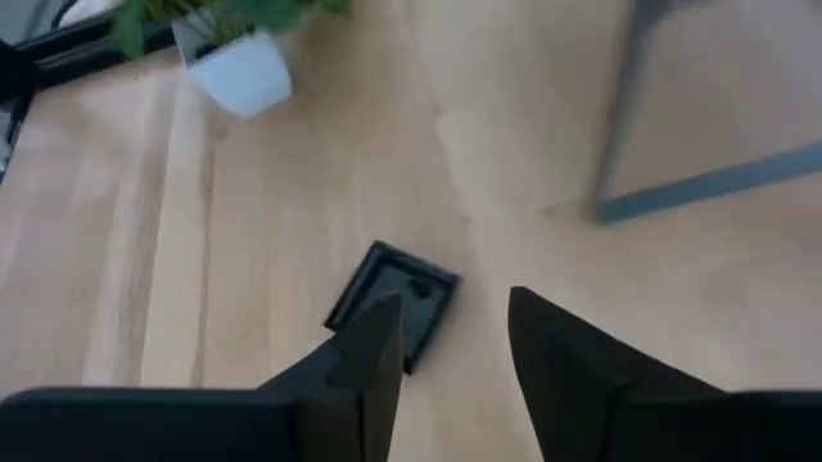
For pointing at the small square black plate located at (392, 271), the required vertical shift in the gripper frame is down.
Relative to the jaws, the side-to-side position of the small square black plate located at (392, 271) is 2.3 cm to the left.
